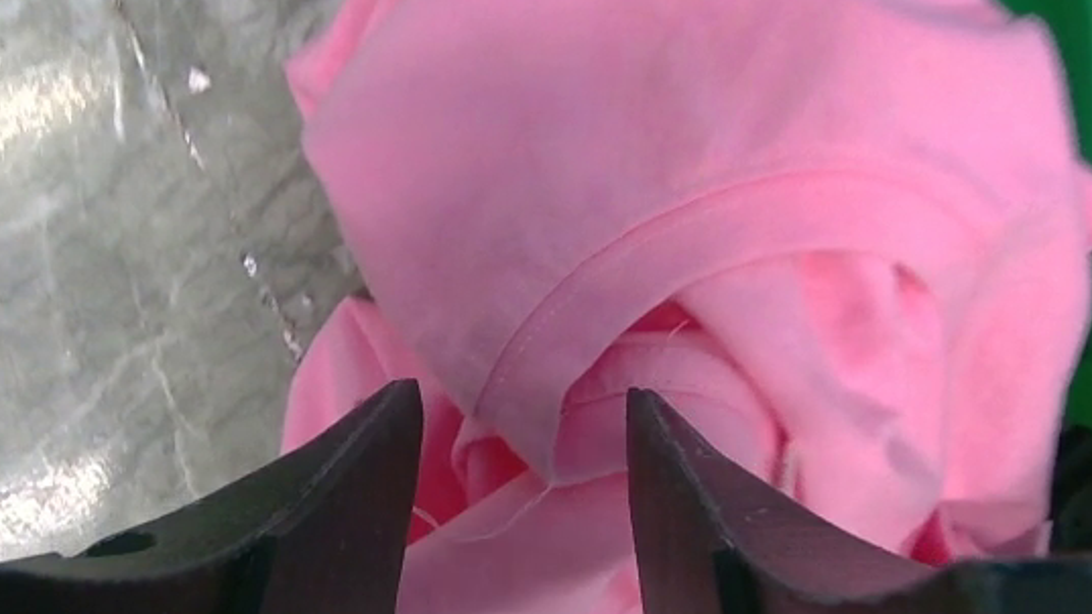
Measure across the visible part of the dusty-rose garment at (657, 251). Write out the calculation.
True size ≈ 19.6 cm
Edges: (308, 354), (1069, 131)
Size in pixels = √((1069 − 308)² + (354 − 131)²) = 793 px
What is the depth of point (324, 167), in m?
0.165
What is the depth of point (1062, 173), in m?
0.196
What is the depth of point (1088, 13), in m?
0.223
